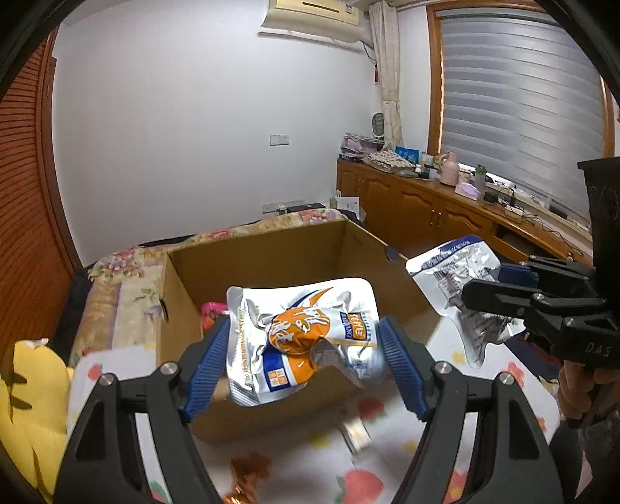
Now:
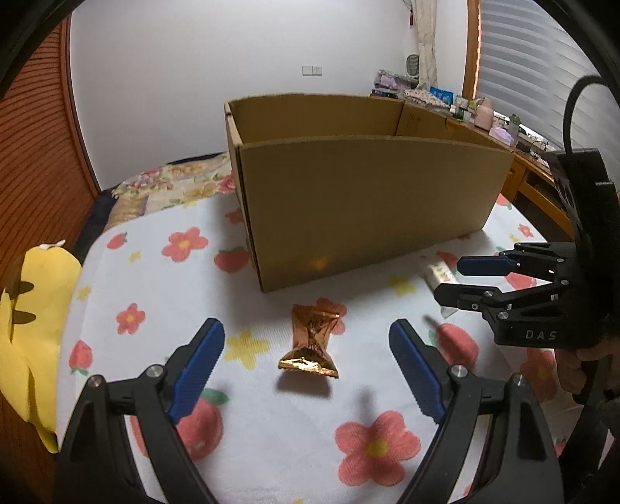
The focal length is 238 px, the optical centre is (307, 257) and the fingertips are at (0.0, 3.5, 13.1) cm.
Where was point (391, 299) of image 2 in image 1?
[309, 453]
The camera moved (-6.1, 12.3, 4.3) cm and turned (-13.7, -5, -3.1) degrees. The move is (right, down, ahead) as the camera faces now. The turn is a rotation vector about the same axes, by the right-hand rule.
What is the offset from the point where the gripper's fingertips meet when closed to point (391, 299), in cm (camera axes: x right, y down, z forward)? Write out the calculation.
Match in image 1: (309, 453)
Lens distortion: too large to triangulate
Depth by eye: about 19.0 cm
Right of the camera: about 7.1 cm
Down from the camera: about 3.6 cm
Offset = (right, down, depth) - fingertips = (7.1, 3.6, 19.0) - (0.0, 3.5, 13.1) = (7.1, 0.1, 5.9) cm
Between the fingers? no
